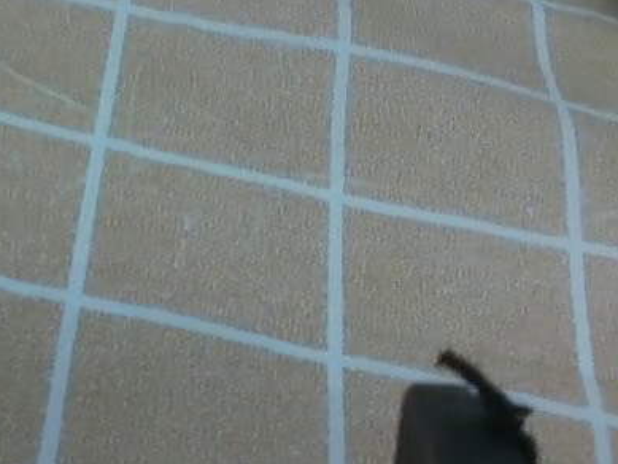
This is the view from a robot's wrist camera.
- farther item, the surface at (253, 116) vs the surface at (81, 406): the surface at (253, 116)
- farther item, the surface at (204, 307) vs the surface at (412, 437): the surface at (204, 307)
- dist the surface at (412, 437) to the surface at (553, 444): 6 inches
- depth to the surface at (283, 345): 10 inches
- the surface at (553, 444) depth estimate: 10 inches
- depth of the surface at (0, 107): 11 inches
